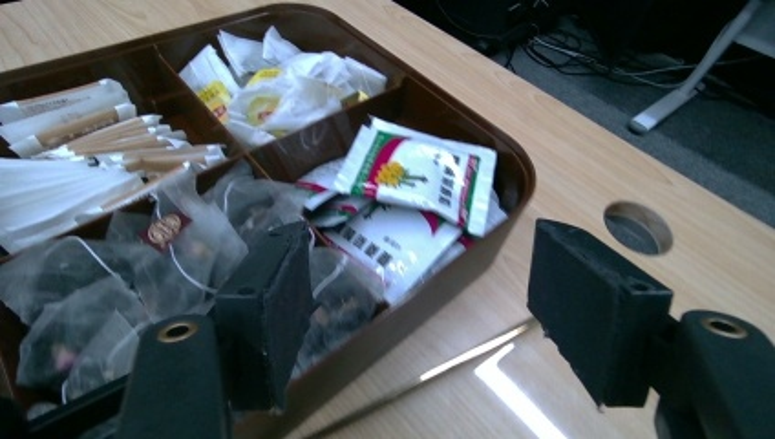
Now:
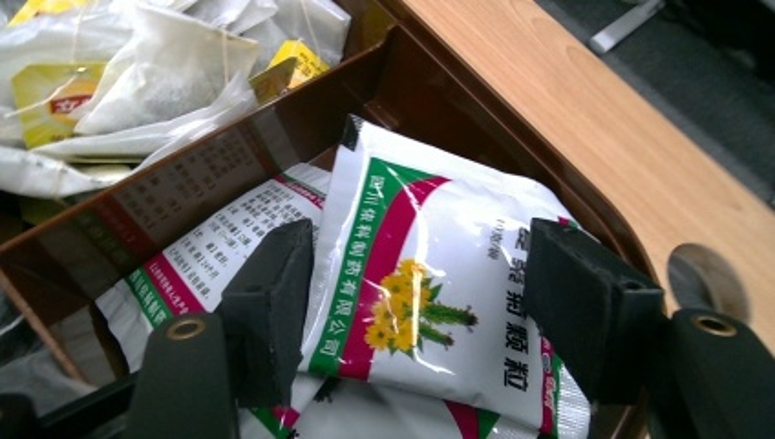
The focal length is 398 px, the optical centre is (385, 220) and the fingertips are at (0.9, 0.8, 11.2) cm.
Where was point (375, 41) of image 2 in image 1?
[396, 84]
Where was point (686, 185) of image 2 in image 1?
[624, 169]
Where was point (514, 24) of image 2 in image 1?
[497, 85]
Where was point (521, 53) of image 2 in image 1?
[501, 100]
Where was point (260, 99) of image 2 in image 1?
[341, 109]
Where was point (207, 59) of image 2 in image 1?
[320, 96]
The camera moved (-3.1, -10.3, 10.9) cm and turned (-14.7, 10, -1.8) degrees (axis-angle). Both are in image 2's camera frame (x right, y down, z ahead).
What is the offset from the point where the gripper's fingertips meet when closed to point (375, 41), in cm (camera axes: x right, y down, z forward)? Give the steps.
In image 1: (396, 84)
Lens distortion: small
Corrected for the turn = (396, 84) rotated by (14.7, -10, 1.8) degrees = (329, -47)
Disparity in y = -47 - 41 = -88 px
Pixels from centre = -47 - 220 = -267 px
Depth = (focal length * move down - pixels from centre * move ahead) / disparity = (398 * (-10.3) - (-267) * 10.9) / (-88) = (-4099.4 - (-2910.3)) / (-88) = -1189.1 / (-88) = 13.5 cm
Right of the camera = (x - centre x) * depth / focal length = (375 - 385) * 13.5 / 398 = -0.3 cm
Down from the camera = (y - centre y) * depth / focal length = (41 - 220) * 13.5 / 398 = -6.1 cm
From the fingertips = (right, down, depth) - fingertips = (-0.3, -6.1, 13.5) - (0.9, 0.8, 11.2) = (-1.2, -6.9, 2.3) cm
Between the fingers? no
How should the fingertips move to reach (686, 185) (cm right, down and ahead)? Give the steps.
In image 1: (624, 169)
Lens distortion: small
Corrected for the turn = (624, 169) rotated by (14.7, -10, 1.8) degrees = (552, 75)
Disparity in x = 552 - 686 = -134 px
Pixels from centre = 552 - 385 = 167 px
Depth = (focal length * move right - pixels from centre * move ahead) / disparity = (398 * (-3.1) - 167 * 10.9) / (-134) = (-1233.8 - 1820.3) / (-134) = -3054.1 / (-134) = 22.8 cm
Right of the camera ~ 17.4 cm
Down from the camera ~ -2.0 cm
From the fingertips = (right, down, depth) - fingertips = (17.4, -2.0, 22.8) - (0.9, 0.8, 11.2) = (16.5, -2.8, 11.6) cm
Between the fingers? no
